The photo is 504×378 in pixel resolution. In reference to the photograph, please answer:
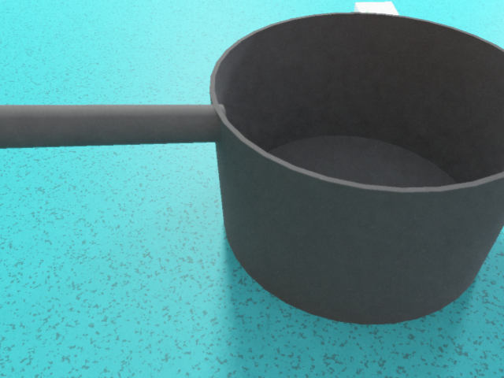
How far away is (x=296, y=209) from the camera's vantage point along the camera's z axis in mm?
248

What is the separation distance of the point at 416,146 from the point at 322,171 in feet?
0.280

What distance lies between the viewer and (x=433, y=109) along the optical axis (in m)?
0.384

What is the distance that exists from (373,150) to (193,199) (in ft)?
0.533

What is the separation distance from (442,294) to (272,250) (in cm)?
10.6

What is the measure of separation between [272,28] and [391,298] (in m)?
0.204

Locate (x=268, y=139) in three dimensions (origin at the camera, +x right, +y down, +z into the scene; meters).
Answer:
(0.014, -0.042, 0.412)

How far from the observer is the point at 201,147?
432 millimetres

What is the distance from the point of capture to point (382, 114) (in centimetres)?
41.4

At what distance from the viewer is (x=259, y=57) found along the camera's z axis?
0.356m

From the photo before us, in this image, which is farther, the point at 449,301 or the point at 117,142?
the point at 449,301

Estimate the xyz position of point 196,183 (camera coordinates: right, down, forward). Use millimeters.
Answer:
(-45, -4, 397)

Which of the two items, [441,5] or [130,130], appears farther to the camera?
[441,5]

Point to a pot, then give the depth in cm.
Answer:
(339, 127), 43.1 cm

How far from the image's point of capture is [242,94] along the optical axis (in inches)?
14.05

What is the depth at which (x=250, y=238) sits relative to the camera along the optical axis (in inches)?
11.70

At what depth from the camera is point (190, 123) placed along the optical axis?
10.40 inches
